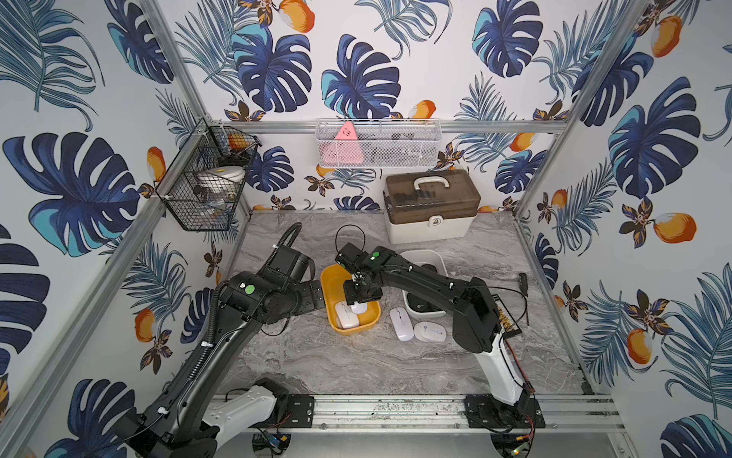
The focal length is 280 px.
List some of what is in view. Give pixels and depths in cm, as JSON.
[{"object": "black handle screwdriver", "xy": [523, 276], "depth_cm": 100.4}, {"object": "white bowl in basket", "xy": [236, 174], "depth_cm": 83.7}, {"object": "black wire basket", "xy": [204, 185], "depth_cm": 82.1}, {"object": "pink triangle object", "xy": [345, 150], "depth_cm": 88.7}, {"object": "brown lid storage case", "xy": [442, 204], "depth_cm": 96.8}, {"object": "red black power cable", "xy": [531, 387], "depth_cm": 79.7}]
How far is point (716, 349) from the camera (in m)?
0.540
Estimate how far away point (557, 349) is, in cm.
87.2
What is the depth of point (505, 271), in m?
1.048
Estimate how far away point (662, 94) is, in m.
0.654
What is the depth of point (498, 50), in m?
0.794
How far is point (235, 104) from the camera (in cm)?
90.4
